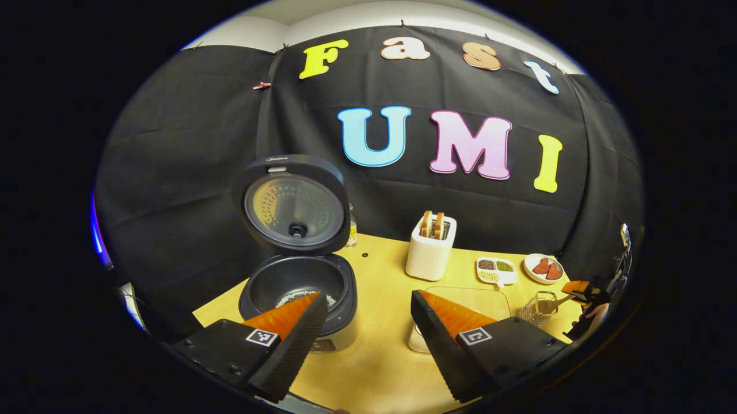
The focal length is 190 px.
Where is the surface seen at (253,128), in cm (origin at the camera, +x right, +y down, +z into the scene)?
(-66.2, -53.4, 79.2)

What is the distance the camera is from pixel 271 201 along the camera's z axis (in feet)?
1.034

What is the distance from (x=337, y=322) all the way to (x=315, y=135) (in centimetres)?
87.4

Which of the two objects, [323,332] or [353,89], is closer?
[323,332]

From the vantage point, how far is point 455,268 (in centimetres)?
57.8

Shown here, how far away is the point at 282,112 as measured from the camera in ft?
2.589

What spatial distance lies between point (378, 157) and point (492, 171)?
1.612 ft

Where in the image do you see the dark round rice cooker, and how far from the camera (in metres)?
(300, 287), 0.394 metres

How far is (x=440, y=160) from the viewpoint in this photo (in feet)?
2.229

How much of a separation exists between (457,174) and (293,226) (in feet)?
2.091

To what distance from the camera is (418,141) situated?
68.5 centimetres

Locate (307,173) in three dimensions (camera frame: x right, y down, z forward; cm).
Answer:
(-9.5, -6.6, 26.6)

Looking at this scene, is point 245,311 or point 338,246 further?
point 338,246

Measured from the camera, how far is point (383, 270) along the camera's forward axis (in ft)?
1.937

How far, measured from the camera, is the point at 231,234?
77.3 centimetres

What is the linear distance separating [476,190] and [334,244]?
611mm

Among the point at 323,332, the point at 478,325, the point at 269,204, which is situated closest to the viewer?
the point at 478,325

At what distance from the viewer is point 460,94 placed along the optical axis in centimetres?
54.2
